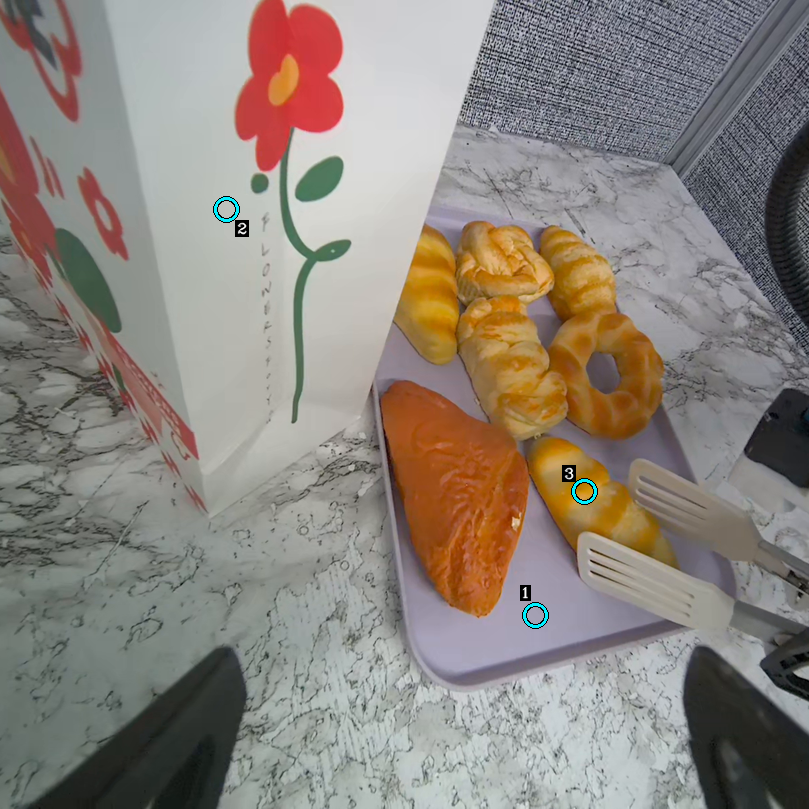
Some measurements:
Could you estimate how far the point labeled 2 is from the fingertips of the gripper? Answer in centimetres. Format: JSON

{"estimate_cm": 12.3}

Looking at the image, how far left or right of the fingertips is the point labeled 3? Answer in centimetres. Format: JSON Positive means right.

{"right_cm": 8.8}

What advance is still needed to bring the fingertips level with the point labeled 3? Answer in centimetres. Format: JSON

{"estimate_cm": 19.3}

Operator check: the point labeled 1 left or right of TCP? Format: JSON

{"estimate": "right"}

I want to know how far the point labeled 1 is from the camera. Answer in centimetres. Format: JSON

{"estimate_cm": 29.1}

